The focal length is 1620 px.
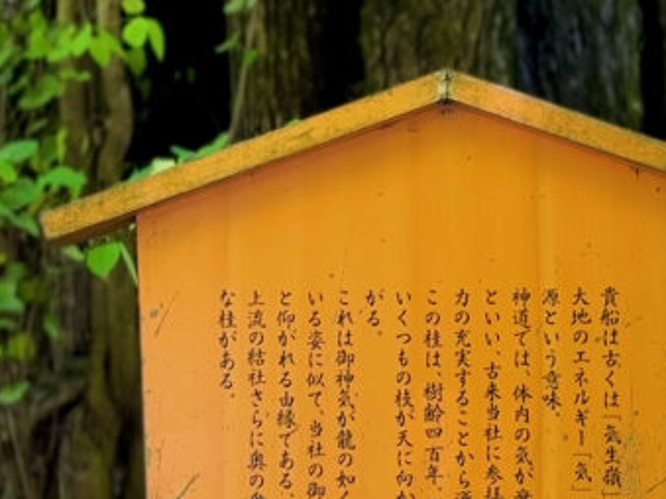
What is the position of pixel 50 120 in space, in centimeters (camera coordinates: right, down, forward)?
(-60, -27, 347)

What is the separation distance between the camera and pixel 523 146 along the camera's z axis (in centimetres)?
223

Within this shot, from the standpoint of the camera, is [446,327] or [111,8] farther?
[111,8]

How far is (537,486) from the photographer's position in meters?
2.19

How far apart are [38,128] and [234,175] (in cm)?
129

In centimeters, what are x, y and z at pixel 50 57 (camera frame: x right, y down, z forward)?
(-53, -36, 311)

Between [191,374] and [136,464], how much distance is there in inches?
49.7

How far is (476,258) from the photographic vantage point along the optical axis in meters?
2.22

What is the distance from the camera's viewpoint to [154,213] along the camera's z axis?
229 cm

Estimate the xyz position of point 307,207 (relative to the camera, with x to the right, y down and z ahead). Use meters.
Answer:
(-0.04, -0.06, 2.27)

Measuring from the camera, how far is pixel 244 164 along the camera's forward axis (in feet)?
7.30

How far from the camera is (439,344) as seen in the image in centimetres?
222

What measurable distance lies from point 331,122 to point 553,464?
554mm

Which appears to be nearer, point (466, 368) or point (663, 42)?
point (466, 368)

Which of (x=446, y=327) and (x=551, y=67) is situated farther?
(x=551, y=67)

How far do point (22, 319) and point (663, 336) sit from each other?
1724mm

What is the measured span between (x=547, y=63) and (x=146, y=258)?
1.47 metres

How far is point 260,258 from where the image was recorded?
2.27 metres

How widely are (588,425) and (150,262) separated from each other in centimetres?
65

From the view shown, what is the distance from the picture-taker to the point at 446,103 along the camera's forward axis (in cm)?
219

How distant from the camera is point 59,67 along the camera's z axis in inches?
130
